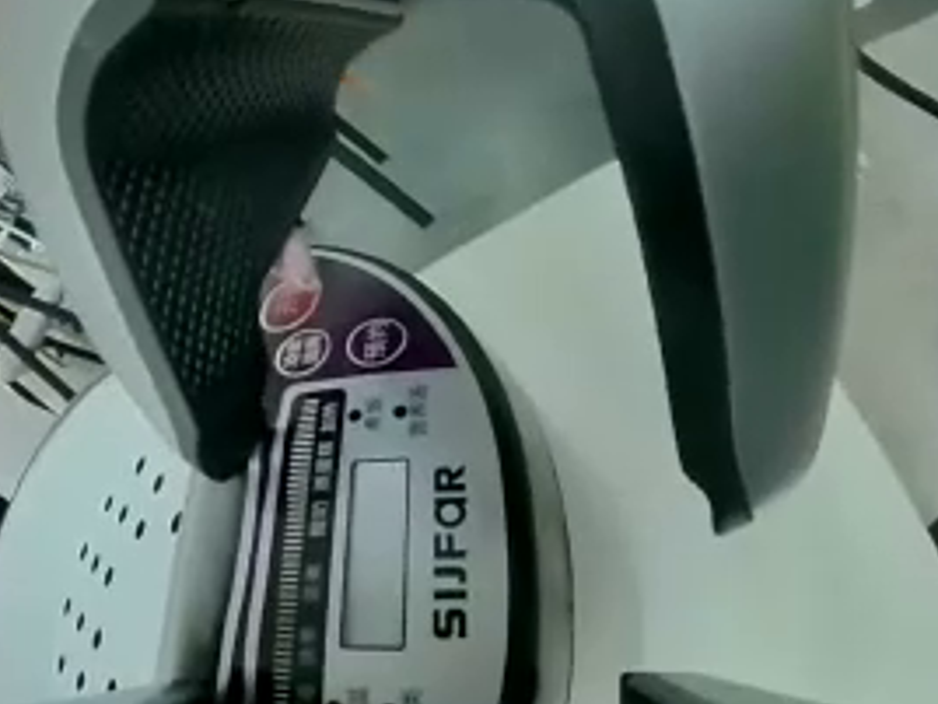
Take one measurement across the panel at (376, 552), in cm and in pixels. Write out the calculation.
Real size ~ 3.9 cm
Edges: (371, 650), (381, 461)
Apparent size = sqrt((381 - 371)**2 + (650 - 461)**2) = 189 px
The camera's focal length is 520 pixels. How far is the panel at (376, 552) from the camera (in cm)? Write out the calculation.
Depth = focal length * real size / apparent size = 520 * 3.9 / 189 = 10.7 cm
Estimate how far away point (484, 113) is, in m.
1.35
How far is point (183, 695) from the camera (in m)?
0.07
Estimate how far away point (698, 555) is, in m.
0.25
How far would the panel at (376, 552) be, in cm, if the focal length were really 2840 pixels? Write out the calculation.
Depth = focal length * real size / apparent size = 2840 * 3.9 / 189 = 58.6 cm
